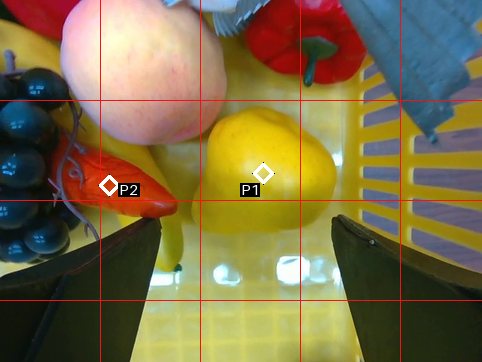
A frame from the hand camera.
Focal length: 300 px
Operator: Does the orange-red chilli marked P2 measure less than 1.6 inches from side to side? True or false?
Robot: True
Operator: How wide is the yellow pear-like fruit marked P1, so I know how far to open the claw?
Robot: 2.8 inches
